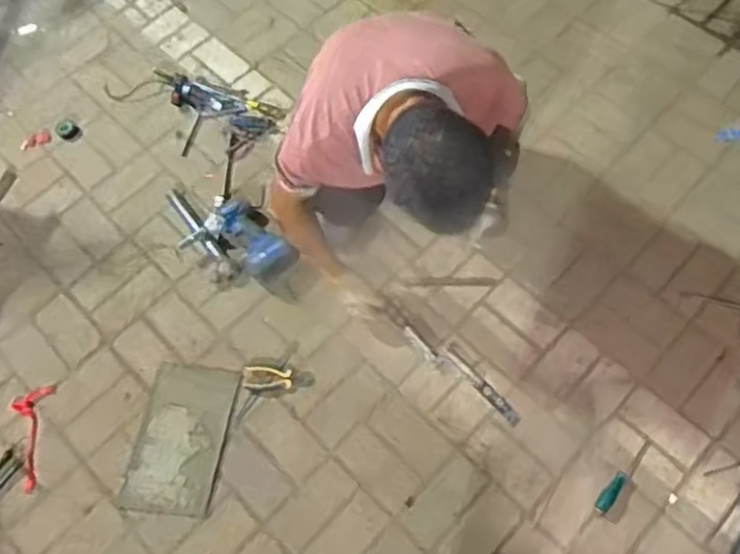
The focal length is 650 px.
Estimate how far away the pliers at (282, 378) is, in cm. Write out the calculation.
Edge pixels: (241, 379), (314, 380)
Real size across the view: about 17.0 cm
Size in the image = sqrt((314 - 241)^2 + (380 - 379)^2) = 73 px
Depth = focal length * real size / size in the image = 650 * 17.0 / 73 = 151.4 cm
